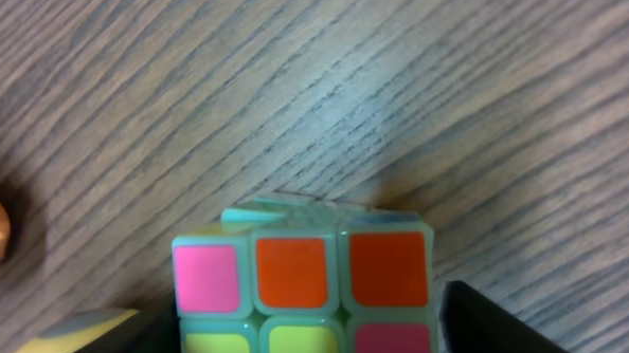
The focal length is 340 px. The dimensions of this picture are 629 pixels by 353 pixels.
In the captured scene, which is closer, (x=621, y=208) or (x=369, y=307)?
(x=369, y=307)

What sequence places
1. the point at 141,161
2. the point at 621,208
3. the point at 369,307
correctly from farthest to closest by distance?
the point at 141,161
the point at 621,208
the point at 369,307

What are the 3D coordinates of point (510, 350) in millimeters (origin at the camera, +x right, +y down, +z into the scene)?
(36, 32, 62)

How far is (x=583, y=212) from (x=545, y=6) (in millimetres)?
69

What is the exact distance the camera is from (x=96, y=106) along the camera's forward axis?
0.468 ft

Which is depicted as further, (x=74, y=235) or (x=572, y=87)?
(x=74, y=235)

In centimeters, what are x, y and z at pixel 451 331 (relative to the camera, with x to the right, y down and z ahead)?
(3.6, 4.1, 8.9)

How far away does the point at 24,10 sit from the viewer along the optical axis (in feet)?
0.48

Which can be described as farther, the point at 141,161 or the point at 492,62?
the point at 141,161

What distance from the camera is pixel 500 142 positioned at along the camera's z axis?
11.5 cm

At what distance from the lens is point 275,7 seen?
0.13 m

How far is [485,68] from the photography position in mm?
115

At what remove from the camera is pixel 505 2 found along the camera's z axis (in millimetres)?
113

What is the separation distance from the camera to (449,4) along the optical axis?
0.12 meters

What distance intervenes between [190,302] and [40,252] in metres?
0.12

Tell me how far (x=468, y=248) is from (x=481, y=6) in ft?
0.27

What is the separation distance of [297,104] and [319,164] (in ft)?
0.08

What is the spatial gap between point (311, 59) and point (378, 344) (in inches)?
3.79

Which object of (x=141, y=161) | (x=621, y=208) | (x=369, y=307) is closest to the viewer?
(x=369, y=307)

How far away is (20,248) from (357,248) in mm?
162

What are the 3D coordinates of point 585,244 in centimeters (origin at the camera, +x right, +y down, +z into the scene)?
(9.0, 2.3, 11.2)

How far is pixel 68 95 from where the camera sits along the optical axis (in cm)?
14.5

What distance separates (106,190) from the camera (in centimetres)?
14.3
